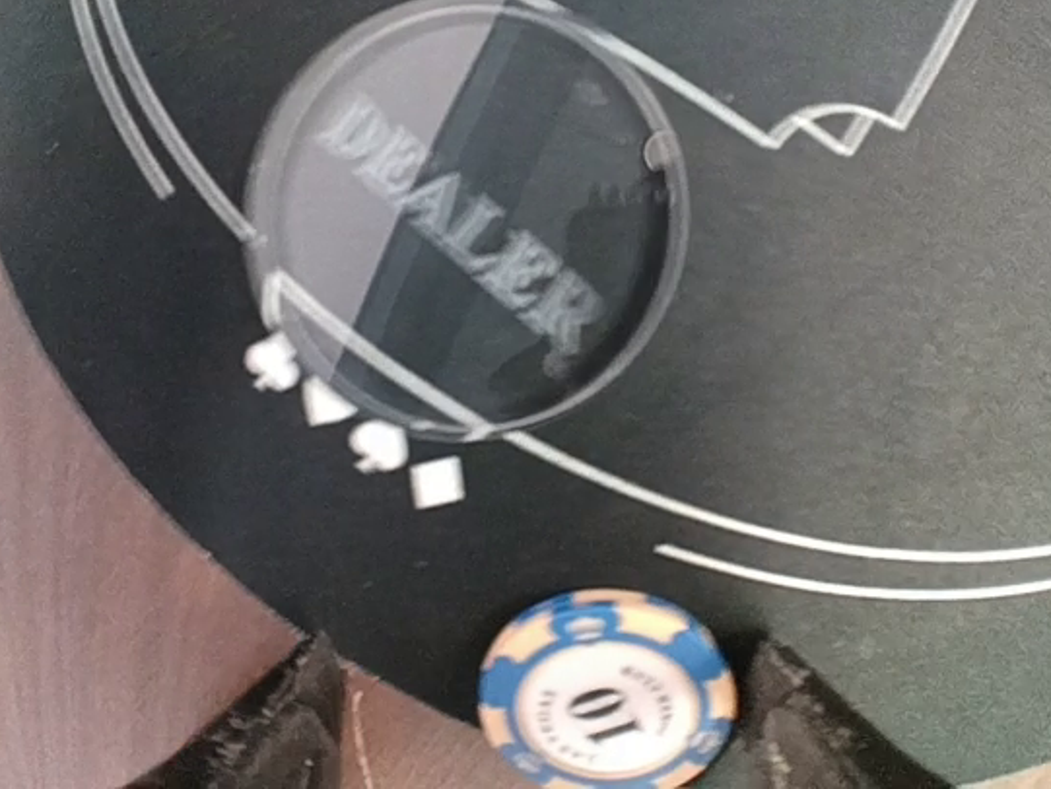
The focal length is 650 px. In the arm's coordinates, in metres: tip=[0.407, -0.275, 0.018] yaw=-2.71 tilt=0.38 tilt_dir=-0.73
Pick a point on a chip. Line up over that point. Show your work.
Chip: pixel (607, 686)
Where the gripper would land: (543, 680)
Error right in the picture ~ 0.010 m
Error up in the picture ~ 0.001 m
Picture right, in the arm's axes = (cos(yaw), sin(yaw)) = (cos(-2.71), sin(-2.71)) = (-0.908, -0.418)
Picture up, in the arm's axes = (-sin(yaw), cos(yaw)) = (0.418, -0.908)
Move = error right * picture right + error up * picture up = 0.010 * (-0.908, -0.418) + 0.001 * (0.418, -0.908) = (-0.009, -0.005) m
New position = tip + move = (0.407, -0.275) + (-0.009, -0.005) = (0.398, -0.280) m
Length of the move = sqrt((-0.009)**2 + (-0.005)**2) = 0.010 m
Lined up to begin with (within 0.02 m)? 0.010 < 0.02, so yes
